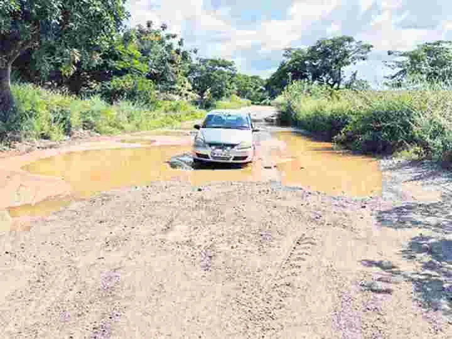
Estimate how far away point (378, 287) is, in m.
4.000
